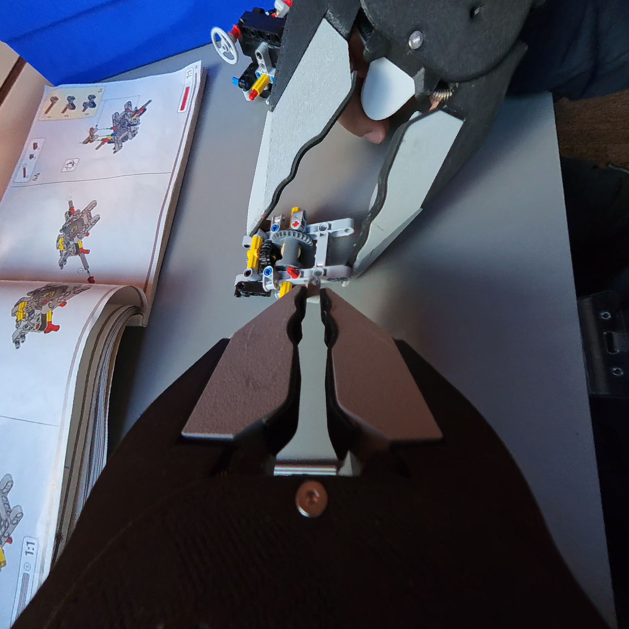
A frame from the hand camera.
Estimate the distance between the camera and the point at (36, 510). A rough figure will do.
Answer:
15 cm
How far from the point at (275, 601) is the point at (36, 510)? A rough figure will do.
Answer:
21 cm
Which one is closer to the lens, the point at (105, 130) or the point at (275, 601), in this image?
Answer:
the point at (275, 601)
For this image, determine the depth of the point at (439, 142). A rough figure will do.
Answer:
13 cm
Find the depth of the point at (6, 436). A rough figure will do.
Answer:
16 cm
Distance of the point at (232, 435) from the lens? A rough figure will do.
Answer:
6 cm
What is the distance between the point at (232, 435) and the point at (439, 142), measured point to point? A rough figure will do.
Answer:
16 cm
How far back from the lens is the point at (522, 114)? A rough figure will do.
Answer:
20 cm
